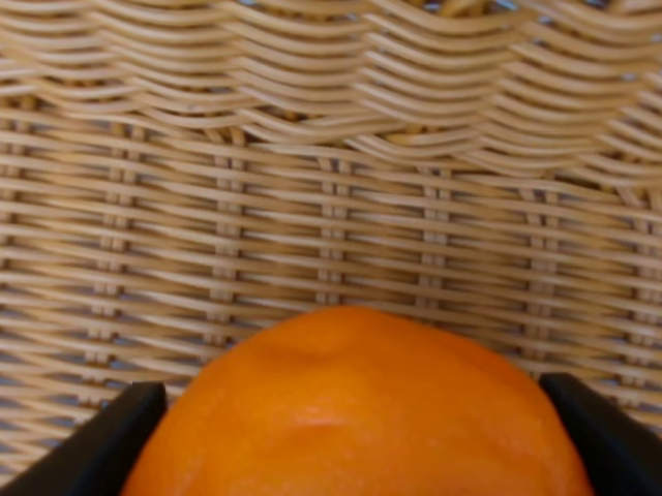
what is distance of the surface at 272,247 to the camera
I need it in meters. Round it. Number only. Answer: 0.17
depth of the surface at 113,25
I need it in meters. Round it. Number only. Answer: 0.15
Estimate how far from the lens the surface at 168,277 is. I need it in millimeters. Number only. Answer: 173
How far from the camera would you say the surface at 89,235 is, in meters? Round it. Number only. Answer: 0.17
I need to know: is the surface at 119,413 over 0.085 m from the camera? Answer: yes
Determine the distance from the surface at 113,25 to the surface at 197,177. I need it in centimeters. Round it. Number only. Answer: 4
